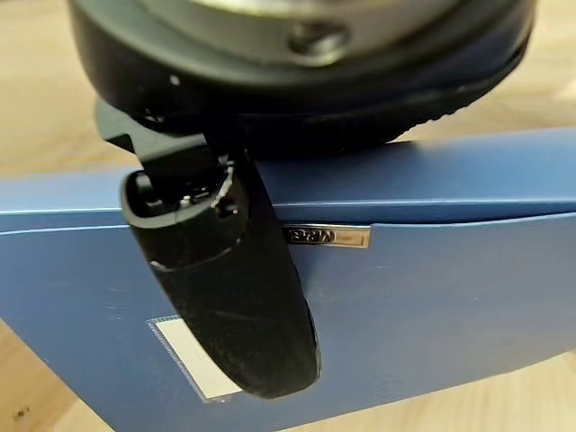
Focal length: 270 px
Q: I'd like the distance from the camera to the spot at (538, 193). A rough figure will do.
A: 9 cm
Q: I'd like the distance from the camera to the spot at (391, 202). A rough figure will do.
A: 8 cm
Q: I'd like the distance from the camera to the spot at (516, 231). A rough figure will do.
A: 9 cm
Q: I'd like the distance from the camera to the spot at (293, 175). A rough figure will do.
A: 9 cm
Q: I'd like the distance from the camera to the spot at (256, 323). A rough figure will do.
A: 7 cm
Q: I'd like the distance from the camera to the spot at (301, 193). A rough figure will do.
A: 8 cm
